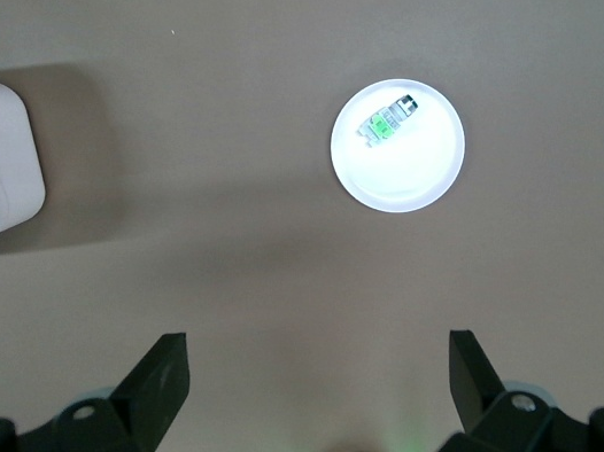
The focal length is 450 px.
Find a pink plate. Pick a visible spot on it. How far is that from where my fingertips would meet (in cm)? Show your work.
Where the fingertips would meet: pixel (319, 340), depth ≈ 16.4 cm
Pink plate: pixel (420, 188), depth ≈ 63.4 cm
Ahead = object depth − fingertip depth = 63.4 − 16.4 = 47.0 cm
Right of the fingertips ≈ 11.4 cm
Down from the fingertips ≈ -4.5 cm
Straight-line distance = √(ahead² + right² + down²) = √(47.0² + 11.4² + (-4.5)²) = 48.6 cm
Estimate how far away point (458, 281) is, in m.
0.660
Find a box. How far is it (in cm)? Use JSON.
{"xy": [7, 171], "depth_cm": 53.9}
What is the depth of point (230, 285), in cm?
65.9
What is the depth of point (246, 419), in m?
0.695
